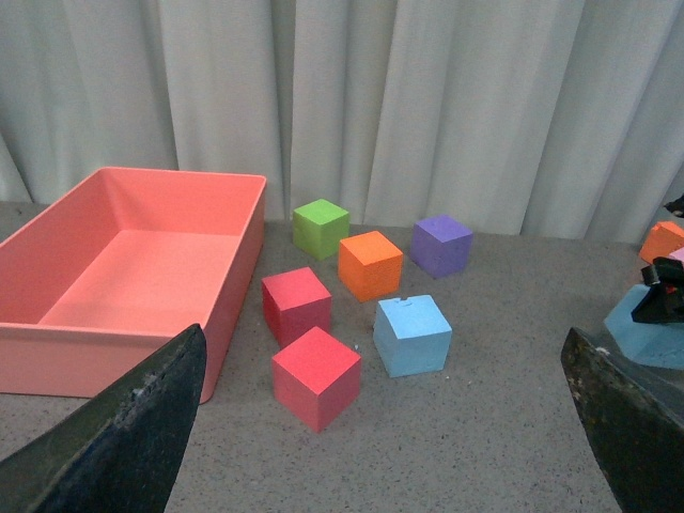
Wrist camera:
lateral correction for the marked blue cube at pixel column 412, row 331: Right.
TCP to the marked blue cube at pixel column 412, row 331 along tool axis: 25.2 cm.
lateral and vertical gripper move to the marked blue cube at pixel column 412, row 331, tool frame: Right: 6.0 cm, down: 20.3 cm.
